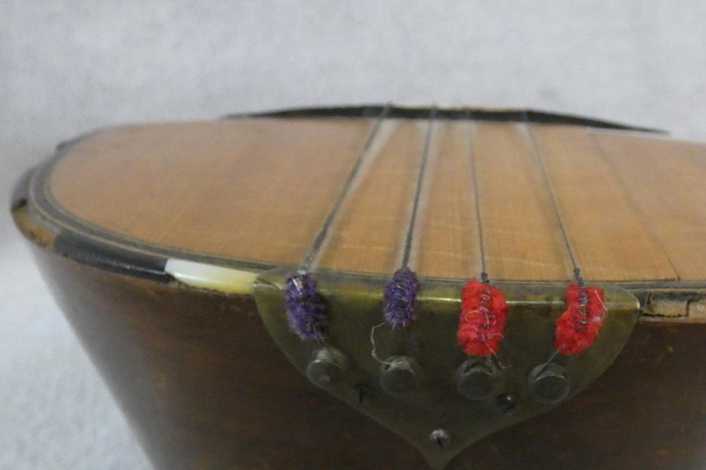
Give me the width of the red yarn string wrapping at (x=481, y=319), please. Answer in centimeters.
0.8
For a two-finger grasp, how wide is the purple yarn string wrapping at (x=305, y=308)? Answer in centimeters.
0.7
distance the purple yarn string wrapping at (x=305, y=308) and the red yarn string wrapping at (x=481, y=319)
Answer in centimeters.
3.1
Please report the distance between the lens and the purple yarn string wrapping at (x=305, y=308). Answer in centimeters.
20.8
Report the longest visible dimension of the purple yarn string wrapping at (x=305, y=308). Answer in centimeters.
1.2
